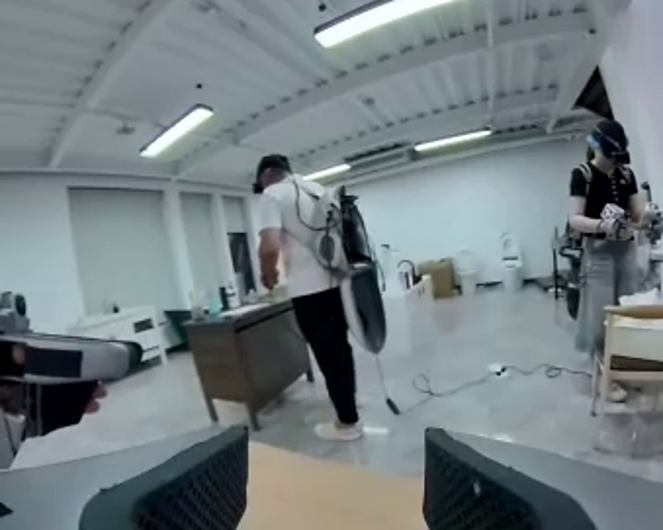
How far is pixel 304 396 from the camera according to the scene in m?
2.111

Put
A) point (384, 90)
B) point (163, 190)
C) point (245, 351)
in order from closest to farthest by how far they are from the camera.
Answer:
point (245, 351) → point (384, 90) → point (163, 190)

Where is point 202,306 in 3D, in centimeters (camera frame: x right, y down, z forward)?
(-90.8, 28.1, 195.1)

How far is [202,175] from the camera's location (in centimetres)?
478.8

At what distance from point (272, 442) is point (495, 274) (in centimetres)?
472.7

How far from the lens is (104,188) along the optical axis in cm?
350.5

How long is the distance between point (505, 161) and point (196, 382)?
5.535 metres

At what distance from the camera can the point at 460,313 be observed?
369.6cm

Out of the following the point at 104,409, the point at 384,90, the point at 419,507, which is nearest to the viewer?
the point at 419,507

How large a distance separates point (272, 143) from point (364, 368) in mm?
3470

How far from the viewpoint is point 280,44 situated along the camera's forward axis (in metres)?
2.187

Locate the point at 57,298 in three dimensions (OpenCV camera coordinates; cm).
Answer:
(-327.6, 33.8, 274.6)

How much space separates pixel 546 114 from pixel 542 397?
4406 millimetres

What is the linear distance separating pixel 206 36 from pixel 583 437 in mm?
3510

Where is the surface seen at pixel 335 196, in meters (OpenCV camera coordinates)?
(0.020, -0.339, 1.440)

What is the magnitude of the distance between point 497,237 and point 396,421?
13.971 feet

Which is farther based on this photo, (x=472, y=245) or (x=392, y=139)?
(x=472, y=245)

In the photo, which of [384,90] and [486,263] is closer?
[384,90]

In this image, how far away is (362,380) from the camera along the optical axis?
7.364 ft

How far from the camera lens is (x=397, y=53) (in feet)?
8.282

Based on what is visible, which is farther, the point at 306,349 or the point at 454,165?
the point at 454,165

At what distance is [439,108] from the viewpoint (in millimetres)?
3789

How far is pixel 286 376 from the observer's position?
2.035 meters
